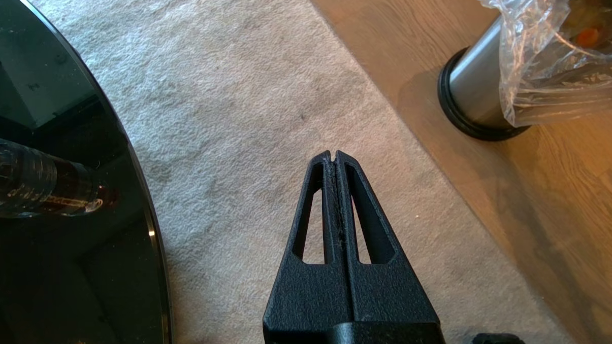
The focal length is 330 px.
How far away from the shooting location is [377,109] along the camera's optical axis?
76.3 cm

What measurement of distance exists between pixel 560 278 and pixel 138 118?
3.209 feet

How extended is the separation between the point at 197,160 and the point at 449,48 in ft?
2.13

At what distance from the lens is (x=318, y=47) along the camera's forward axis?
31.48 inches

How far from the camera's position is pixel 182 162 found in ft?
2.40

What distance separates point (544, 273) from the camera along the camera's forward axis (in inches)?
26.88

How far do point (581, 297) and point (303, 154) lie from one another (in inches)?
25.41

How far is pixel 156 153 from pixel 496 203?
2.473 ft

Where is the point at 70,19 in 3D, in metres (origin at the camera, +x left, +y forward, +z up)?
(0.580, 0.820, 0.377)

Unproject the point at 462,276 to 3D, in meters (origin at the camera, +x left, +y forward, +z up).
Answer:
(-0.324, 0.678, -0.216)

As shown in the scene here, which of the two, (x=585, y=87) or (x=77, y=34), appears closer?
(x=585, y=87)

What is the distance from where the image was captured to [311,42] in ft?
2.63

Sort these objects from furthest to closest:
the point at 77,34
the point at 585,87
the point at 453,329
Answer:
the point at 77,34 → the point at 453,329 → the point at 585,87

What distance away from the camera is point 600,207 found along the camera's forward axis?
715 millimetres

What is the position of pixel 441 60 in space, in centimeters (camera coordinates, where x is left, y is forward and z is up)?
(-32.3, 79.8, 26.5)

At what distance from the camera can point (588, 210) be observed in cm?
71.4

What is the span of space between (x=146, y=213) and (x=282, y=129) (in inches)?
20.13

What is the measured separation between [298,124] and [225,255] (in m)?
0.33

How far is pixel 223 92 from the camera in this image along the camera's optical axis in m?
0.77

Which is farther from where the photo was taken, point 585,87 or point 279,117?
point 279,117

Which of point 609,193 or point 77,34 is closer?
point 609,193

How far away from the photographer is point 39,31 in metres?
0.29

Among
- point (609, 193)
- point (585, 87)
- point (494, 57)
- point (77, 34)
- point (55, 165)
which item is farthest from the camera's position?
point (77, 34)
